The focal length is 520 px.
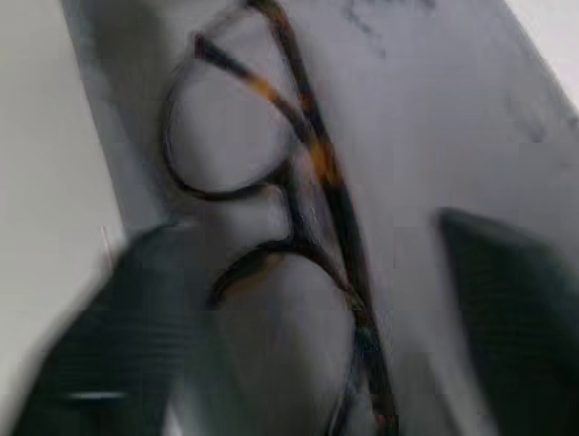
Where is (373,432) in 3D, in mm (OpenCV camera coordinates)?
(21, 54, 133)

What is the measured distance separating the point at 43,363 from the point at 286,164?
0.326 ft

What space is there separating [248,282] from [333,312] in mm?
25

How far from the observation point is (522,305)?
0.241ft

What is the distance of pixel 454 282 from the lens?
9.6 centimetres

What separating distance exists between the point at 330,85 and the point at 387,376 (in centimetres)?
8.8

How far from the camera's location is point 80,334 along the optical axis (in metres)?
0.067

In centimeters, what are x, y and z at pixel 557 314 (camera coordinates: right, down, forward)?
(3.4, 1.2, 6.8)

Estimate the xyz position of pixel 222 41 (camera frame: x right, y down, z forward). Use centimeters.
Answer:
(-2.1, -5.6, 16.1)

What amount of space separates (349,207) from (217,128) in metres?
0.045

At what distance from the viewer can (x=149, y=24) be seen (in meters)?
0.158

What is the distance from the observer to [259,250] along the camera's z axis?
146 mm

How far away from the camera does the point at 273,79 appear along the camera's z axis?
16.0cm

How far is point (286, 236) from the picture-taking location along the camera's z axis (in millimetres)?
147

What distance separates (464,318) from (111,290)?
0.193 feet

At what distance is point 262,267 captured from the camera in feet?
0.476

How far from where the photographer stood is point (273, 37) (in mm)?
166

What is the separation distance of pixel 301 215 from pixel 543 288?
83mm
